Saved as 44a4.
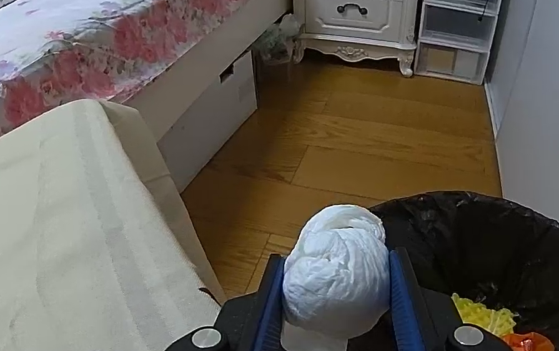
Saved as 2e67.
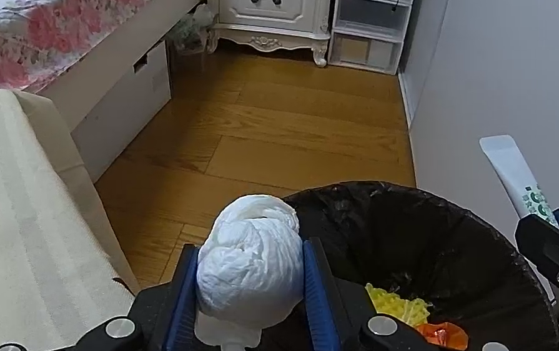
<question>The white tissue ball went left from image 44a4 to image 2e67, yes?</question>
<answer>yes</answer>
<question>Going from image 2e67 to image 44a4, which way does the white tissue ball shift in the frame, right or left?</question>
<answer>right</answer>
